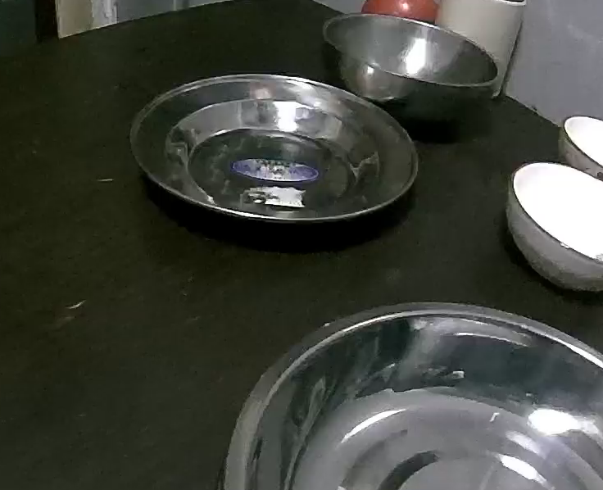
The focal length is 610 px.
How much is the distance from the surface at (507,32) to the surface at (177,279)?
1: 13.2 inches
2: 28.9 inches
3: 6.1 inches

1

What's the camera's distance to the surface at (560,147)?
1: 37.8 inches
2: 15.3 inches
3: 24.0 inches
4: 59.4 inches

2

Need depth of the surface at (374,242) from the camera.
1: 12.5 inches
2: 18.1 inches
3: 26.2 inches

1

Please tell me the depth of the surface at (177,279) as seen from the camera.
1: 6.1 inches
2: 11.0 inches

2

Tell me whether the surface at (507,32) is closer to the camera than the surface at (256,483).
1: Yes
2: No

2

